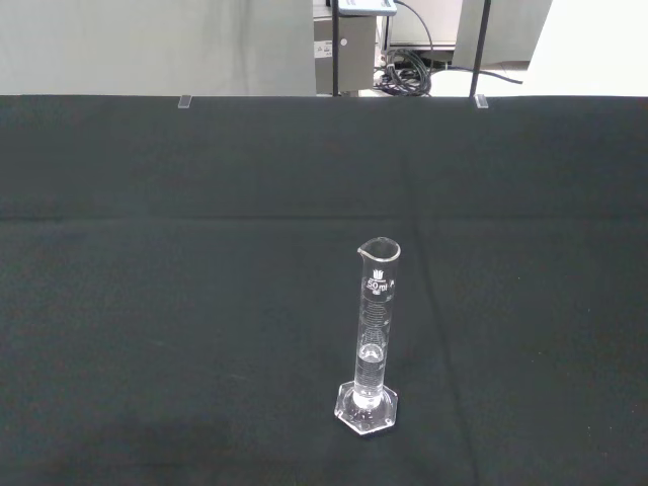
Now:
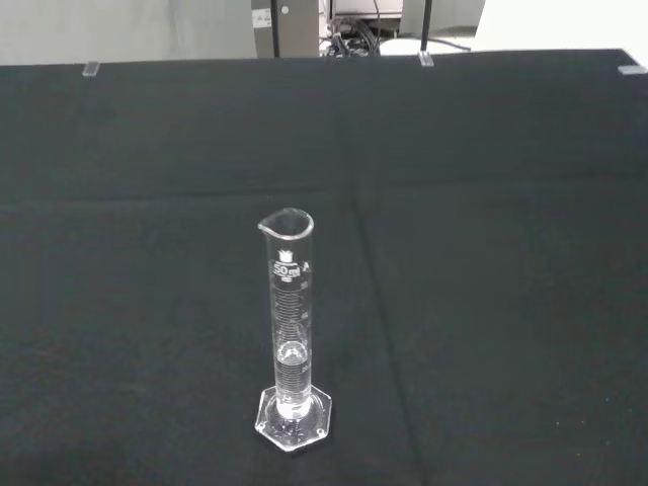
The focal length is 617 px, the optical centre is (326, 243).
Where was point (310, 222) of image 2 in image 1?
[398, 249]
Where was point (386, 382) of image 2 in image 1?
[443, 385]
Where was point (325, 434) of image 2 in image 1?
[392, 424]
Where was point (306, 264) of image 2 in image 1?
[392, 282]
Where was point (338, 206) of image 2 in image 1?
[402, 232]
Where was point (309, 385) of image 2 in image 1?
[382, 381]
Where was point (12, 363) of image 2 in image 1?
[136, 350]
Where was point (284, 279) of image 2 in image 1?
[374, 292]
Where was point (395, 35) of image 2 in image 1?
[446, 67]
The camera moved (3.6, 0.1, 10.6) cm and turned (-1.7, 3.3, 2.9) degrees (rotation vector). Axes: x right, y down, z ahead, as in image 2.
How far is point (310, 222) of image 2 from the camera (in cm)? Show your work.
Match in image 1: (398, 249)
Lens distortion: small
Without the rotation = (398, 249) rotated by (1.7, -3.3, -2.9) degrees = (362, 228)
Parallax in x = 362 - 310 = 52 px
Pixels from centre = 362 - 326 = 36 px
Depth = (focal length · move right - pixels from centre · move ahead) / parallax = (617 · 3.6 - 36 · 10.6) / 52 = (2221.2 - 381.6) / 52 = 1839.6 / 52 = 35.4 cm
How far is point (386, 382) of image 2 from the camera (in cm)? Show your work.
Match in image 1: (443, 385)
Lens distortion: small
Without the rotation = (443, 385) rotated by (1.7, -3.3, -2.9) degrees = (412, 360)
Parallax in x = 412 - 386 = 26 px
Pixels from centre = 412 - 326 = 86 px
Depth = (focal length · move right - pixels from centre · move ahead) / parallax = (617 · 3.6 - 86 · 10.6) / 26 = (2221.2 - 911.6) / 26 = 1309.6 / 26 = 50.4 cm
